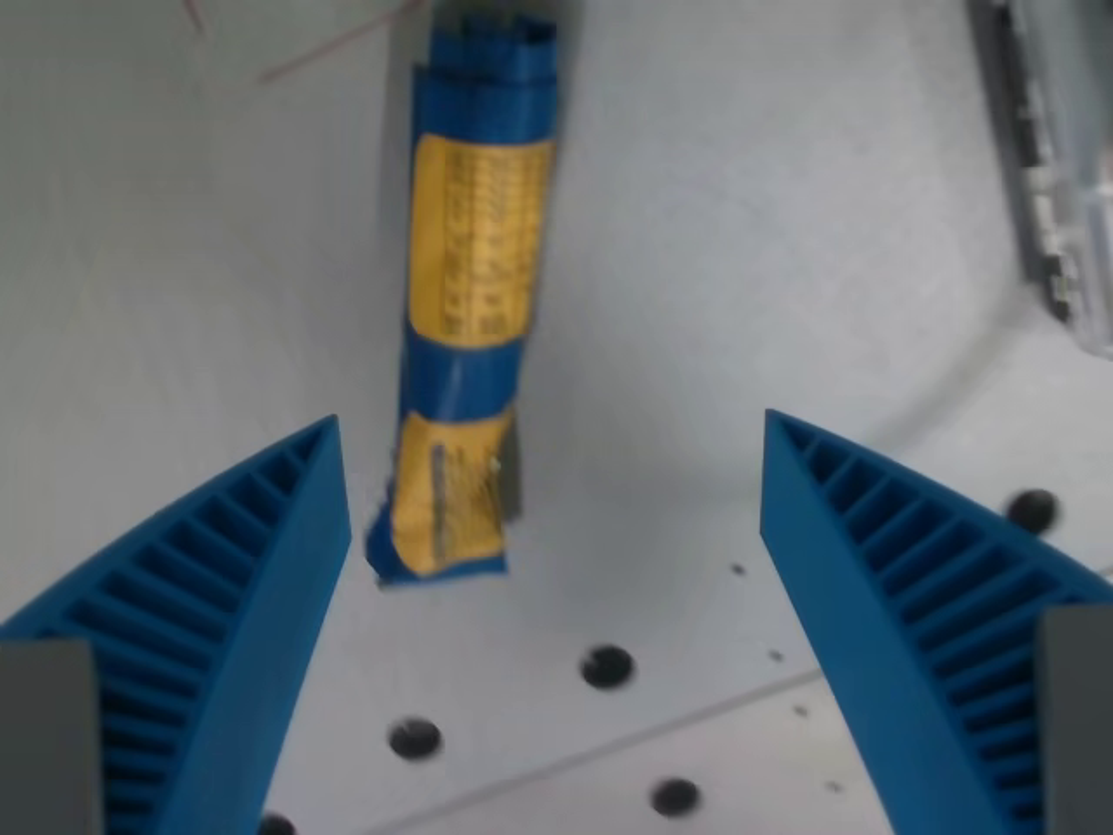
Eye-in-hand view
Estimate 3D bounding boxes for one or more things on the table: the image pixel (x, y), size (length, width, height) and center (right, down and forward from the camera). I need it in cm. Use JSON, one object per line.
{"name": "blue and yellow wrapper", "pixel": [486, 98], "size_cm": [14.9, 3.6, 3.7], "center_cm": [-2.5, -2.5, 27.6]}

